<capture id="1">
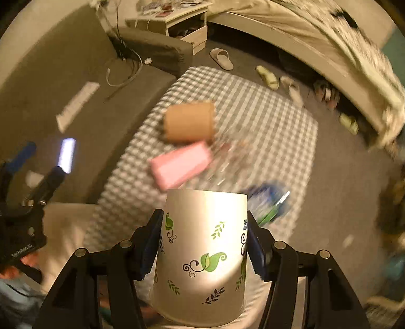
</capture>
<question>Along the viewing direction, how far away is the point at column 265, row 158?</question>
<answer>33.2 cm</answer>
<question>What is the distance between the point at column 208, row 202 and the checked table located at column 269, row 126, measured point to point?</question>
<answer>33.0 cm</answer>
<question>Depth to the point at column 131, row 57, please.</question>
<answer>69.3 cm</answer>
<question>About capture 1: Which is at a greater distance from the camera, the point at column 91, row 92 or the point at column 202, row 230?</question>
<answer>the point at column 91, row 92</answer>
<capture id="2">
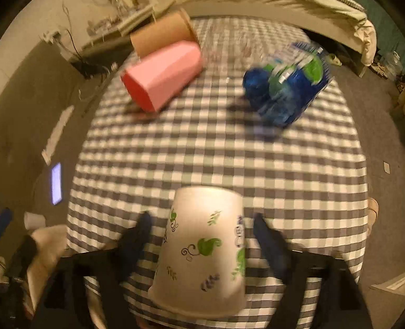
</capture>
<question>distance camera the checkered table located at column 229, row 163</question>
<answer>15.5 cm</answer>
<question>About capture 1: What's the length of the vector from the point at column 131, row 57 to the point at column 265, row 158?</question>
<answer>86.8 cm</answer>
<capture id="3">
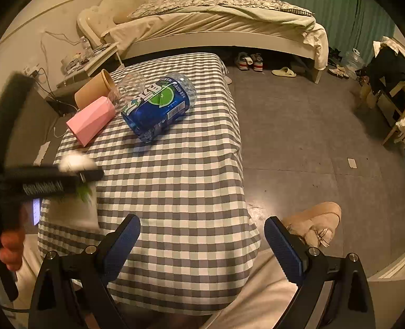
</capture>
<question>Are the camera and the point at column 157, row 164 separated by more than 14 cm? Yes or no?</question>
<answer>yes</answer>
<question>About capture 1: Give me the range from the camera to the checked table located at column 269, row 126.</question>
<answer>35.3 cm</answer>
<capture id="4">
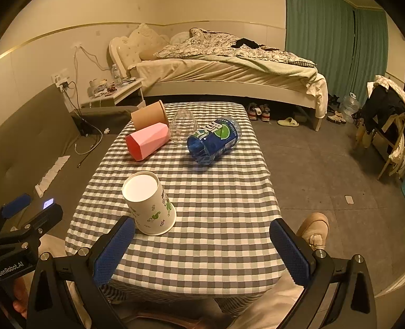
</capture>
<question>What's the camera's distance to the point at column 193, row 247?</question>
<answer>20.9 cm</answer>
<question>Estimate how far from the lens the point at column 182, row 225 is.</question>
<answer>23.8 cm</answer>
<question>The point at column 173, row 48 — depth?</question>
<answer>134.0 cm</answer>
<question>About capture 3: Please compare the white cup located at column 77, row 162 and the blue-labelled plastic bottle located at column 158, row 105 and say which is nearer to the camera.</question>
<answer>the white cup</answer>
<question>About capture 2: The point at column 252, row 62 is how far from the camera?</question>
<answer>20.0 cm</answer>
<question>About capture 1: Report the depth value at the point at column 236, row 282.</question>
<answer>7.6 cm</answer>
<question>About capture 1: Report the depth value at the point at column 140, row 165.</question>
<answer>32.4 cm</answer>
